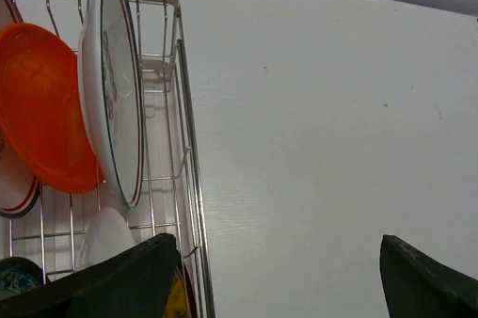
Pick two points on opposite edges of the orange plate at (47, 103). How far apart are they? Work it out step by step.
Real size ≈ 14.0 cm
Opposite edges: (23, 22), (56, 188)
Apparent size = sqrt((56 - 23)^2 + (188 - 22)^2) = 169 px
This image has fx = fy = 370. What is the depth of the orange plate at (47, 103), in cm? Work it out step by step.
Depth = focal length * real size / apparent size = 370 * 14.0 / 169 = 30.7 cm
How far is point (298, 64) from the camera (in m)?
0.561
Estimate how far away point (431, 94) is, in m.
0.643
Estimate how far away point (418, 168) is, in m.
0.591
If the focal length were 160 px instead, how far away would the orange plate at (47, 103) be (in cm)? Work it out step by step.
Depth = focal length * real size / apparent size = 160 * 14.0 / 169 = 13.3 cm
